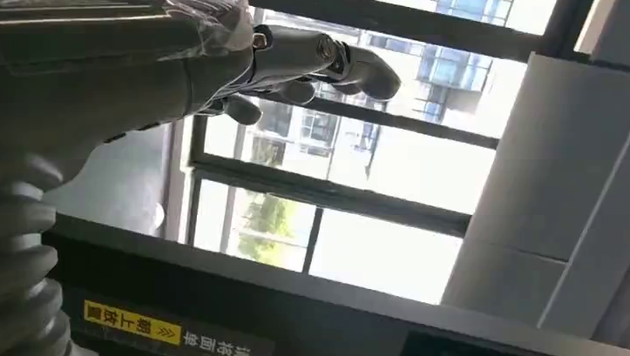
Input: Report the depth value at the spot at pixel (496, 354). Measure in metres. No need to be exact.
Output: 0.29 m.
Input: Report the depth value at the spot at pixel (343, 343). Measure in metres. No need to be exact.
Output: 0.30 m.
Input: Report the depth value at the spot at pixel (523, 236). Measure in metres. No need to be exact.
Output: 2.08 m.
